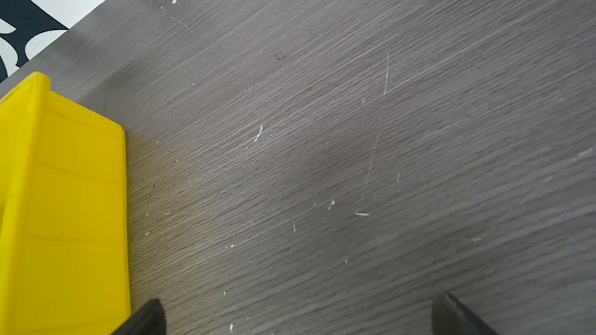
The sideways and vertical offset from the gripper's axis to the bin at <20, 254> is 5.6 in left and 1.0 in down.
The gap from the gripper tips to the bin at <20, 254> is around 5.9 in.
